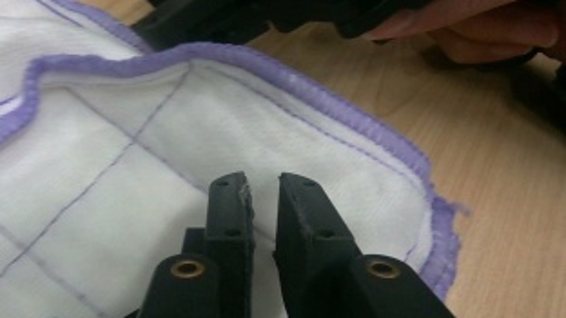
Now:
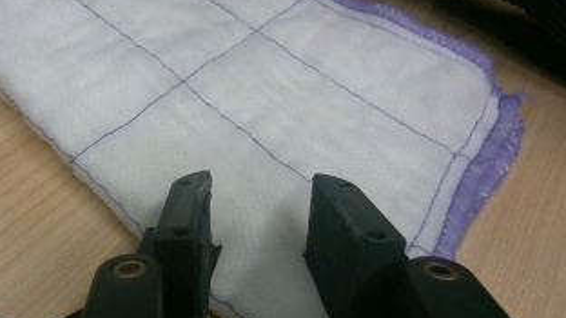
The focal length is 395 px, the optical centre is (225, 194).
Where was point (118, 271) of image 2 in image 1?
on the gripper
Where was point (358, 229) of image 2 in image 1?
on the gripper
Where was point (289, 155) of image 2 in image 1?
out of view
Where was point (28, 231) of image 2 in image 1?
out of view
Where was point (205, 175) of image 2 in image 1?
on the gripper
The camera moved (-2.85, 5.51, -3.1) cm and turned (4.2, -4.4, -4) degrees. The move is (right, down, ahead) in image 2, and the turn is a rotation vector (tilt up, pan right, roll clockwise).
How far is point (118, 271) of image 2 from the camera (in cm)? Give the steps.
Match in image 1: it moves with the camera, so can't triangulate
Depth ≈ 6.8 cm
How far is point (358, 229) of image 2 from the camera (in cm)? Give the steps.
Match in image 1: it moves with the camera, so can't triangulate
Depth ≈ 7.2 cm
